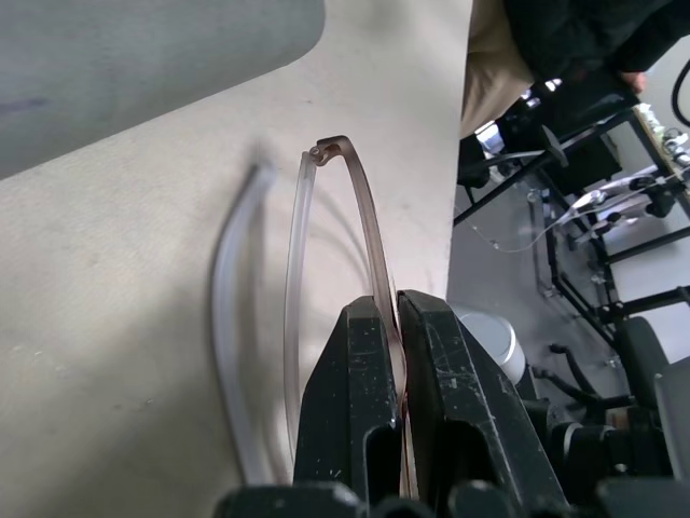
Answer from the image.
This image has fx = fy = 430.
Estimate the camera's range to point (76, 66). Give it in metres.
0.087 m
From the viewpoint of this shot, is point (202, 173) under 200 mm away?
yep
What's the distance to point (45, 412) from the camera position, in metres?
0.070 m
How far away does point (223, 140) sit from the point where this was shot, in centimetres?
11.7 cm
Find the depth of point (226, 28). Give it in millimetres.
125 mm
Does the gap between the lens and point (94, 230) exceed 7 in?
nope
